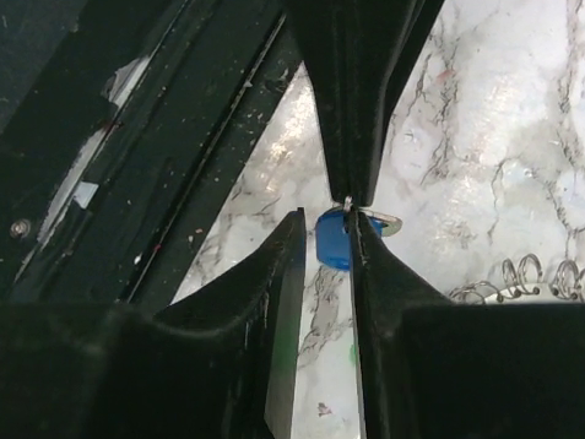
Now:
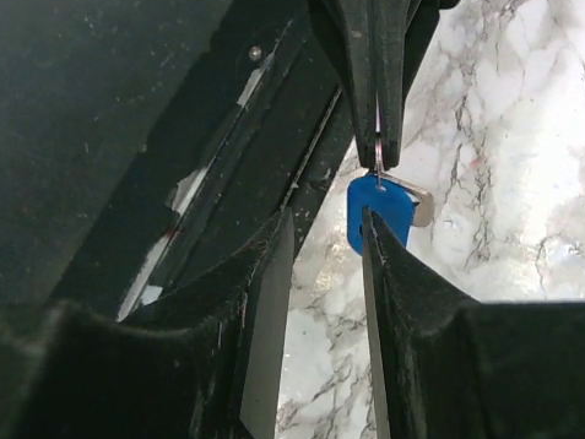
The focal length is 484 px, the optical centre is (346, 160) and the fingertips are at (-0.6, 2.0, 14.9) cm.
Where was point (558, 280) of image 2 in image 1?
[512, 202]
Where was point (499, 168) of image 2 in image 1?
[467, 84]
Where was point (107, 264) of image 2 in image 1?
[34, 156]
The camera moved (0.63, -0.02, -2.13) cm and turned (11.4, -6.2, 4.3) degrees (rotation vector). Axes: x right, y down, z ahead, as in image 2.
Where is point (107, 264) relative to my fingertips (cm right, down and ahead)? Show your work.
Same point in image 1: (34, 156)
Lens distortion: small
Corrected for the turn = (34, 156) rotated by (-11.4, 6.2, -4.3) degrees = (102, 272)
Disparity in y = 272 - 264 = 8 px, too small to triangulate
Depth by eye ~ 33.9 cm
Right of the camera ~ -17.0 cm
Down from the camera ~ 7.3 cm
Offset = (right, down, depth) - fingertips = (-17.0, 7.3, 33.9) - (-0.6, 2.0, 14.9) = (-16.4, 5.3, 19.0) cm
Between the fingers? no
